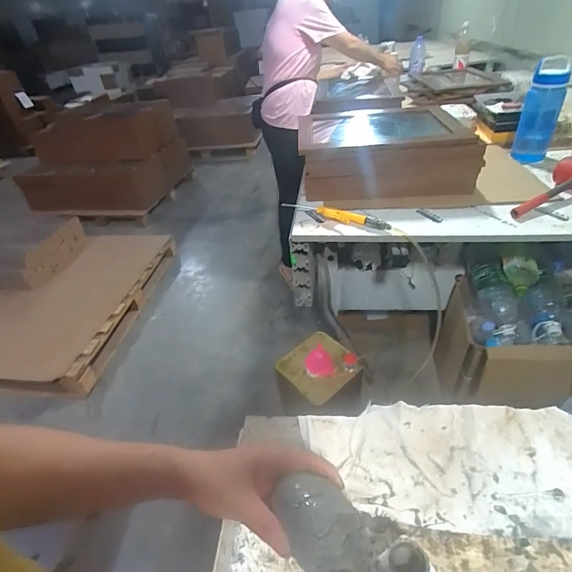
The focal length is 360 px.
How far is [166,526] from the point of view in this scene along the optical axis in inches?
47.97

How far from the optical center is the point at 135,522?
4.011 ft

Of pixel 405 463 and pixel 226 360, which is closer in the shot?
pixel 405 463

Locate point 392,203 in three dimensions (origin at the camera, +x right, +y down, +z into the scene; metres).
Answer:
(0.302, -0.235, 0.984)

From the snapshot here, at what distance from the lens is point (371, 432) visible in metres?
0.450

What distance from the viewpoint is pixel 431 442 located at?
0.431m

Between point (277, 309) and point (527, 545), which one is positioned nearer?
point (527, 545)

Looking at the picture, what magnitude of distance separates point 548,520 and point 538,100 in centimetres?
113.8

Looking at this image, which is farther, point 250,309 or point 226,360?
point 250,309

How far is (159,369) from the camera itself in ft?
5.712

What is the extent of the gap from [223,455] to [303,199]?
0.847m

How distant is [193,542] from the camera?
1.186 m

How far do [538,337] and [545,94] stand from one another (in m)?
0.708

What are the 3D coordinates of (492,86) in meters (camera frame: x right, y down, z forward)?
(0.910, -0.878, 1.495)

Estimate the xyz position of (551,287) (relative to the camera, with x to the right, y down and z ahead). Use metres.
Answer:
(0.812, 0.004, 1.053)

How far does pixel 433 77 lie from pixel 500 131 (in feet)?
3.101

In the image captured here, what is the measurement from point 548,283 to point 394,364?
0.695 meters

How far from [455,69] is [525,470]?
2.203 meters

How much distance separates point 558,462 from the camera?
0.400m

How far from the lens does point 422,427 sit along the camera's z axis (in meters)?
0.444

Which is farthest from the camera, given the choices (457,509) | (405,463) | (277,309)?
(277,309)

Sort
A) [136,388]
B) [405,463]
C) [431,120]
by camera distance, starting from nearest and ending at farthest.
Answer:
[405,463] → [431,120] → [136,388]

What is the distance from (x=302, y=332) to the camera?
1.766 m
